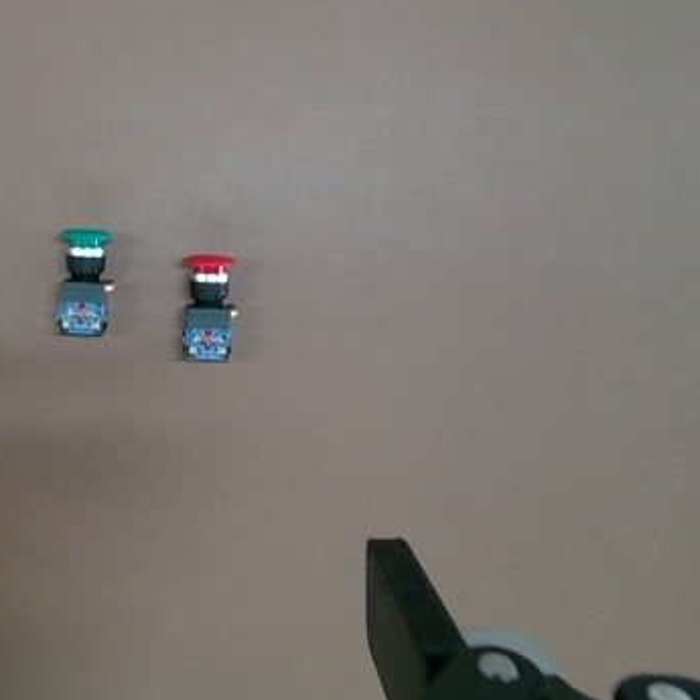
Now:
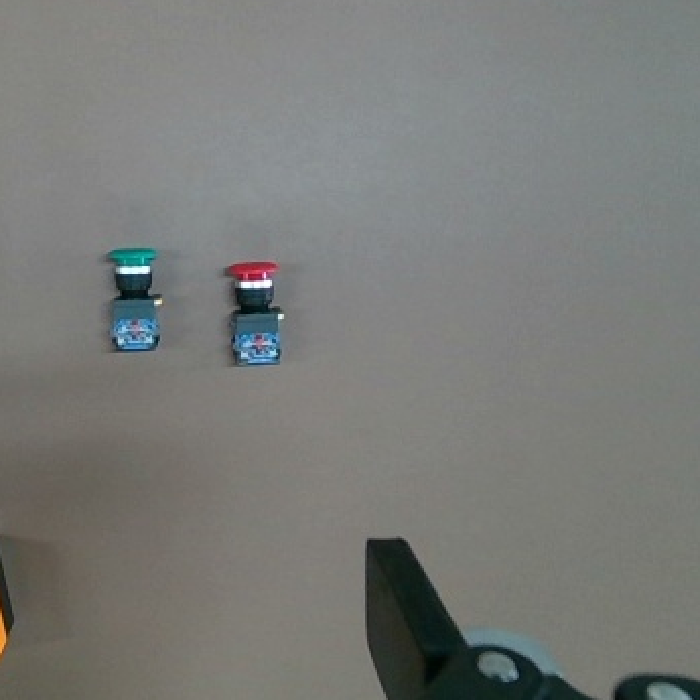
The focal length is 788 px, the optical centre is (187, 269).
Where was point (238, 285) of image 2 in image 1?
[193, 277]
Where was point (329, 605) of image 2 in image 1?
[259, 613]
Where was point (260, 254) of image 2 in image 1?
[218, 248]
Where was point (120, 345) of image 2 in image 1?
[65, 329]
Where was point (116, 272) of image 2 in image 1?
[68, 253]
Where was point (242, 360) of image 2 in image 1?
[190, 354]
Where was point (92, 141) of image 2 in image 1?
[55, 115]
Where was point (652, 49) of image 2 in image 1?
[636, 74]
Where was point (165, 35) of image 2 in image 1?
[140, 13]
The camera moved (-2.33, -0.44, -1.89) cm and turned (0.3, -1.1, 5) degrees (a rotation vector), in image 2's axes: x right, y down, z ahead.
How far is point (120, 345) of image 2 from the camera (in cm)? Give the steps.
In image 1: (65, 329)
Lens distortion: small
Without the rotation = (65, 329) rotated by (-0.3, 1.1, -5) degrees = (86, 343)
Parallax in x = 86 - 120 = -34 px
Pixels from centre = 86 - 187 = -101 px
Depth = (focal length * move right - pixels from centre * move ahead) / parallax = (788 * (-2.33) - (-101) * (-1.89)) / (-34) = (-1836.04 - 190.89) / (-34) = -2026.93 / (-34) = 59.6 cm
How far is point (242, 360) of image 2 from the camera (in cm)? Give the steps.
In image 1: (190, 354)
Lens distortion: small
Without the rotation = (190, 354) rotated by (-0.3, 1.1, -5) degrees = (213, 357)
Parallax in x = 213 - 242 = -29 px
Pixels from centre = 213 - 187 = 26 px
Depth = (focal length * move right - pixels from centre * move ahead) / parallax = (788 * (-2.33) - 26 * (-1.89)) / (-29) = (-1836.04 - (-49.14)) / (-29) = -1786.9 / (-29) = 61.6 cm
